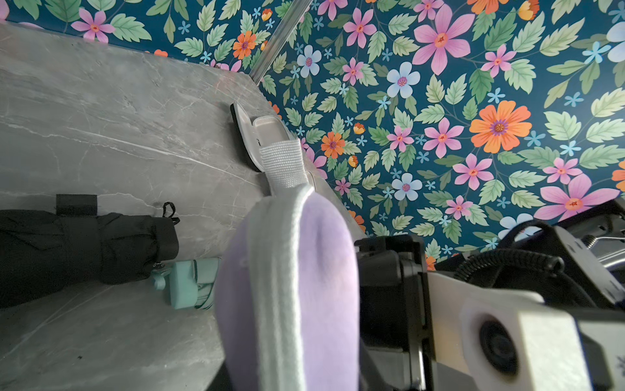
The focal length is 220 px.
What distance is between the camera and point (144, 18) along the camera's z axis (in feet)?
1.44

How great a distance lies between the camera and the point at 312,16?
689mm

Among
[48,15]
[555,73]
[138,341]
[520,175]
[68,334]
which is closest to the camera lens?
[68,334]

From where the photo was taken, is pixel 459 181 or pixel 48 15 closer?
pixel 48 15

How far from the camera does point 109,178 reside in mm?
297

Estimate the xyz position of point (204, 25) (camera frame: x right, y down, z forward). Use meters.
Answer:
(-0.238, -0.393, 0.534)

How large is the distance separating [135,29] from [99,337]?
1.711 feet

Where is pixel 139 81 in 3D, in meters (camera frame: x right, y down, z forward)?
(-0.311, -0.207, 0.417)

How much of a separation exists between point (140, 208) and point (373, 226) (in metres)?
0.71

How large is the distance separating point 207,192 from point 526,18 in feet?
2.56

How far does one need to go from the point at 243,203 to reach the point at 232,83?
41.0 centimetres

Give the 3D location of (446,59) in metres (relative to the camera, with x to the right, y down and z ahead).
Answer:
(0.382, -0.342, 0.578)

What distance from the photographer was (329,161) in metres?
0.81

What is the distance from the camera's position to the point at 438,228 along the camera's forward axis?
2.329ft

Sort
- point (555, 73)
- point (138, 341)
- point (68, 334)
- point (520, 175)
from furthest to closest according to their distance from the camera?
1. point (520, 175)
2. point (555, 73)
3. point (138, 341)
4. point (68, 334)

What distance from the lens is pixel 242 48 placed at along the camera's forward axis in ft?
2.19

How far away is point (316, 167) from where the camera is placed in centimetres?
83.0

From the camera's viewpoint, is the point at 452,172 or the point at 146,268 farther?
the point at 452,172

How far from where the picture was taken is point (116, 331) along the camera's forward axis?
0.23 meters

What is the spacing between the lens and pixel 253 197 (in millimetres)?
469

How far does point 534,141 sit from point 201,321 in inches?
32.11

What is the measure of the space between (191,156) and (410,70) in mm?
617

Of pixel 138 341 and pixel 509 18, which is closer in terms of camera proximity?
pixel 138 341
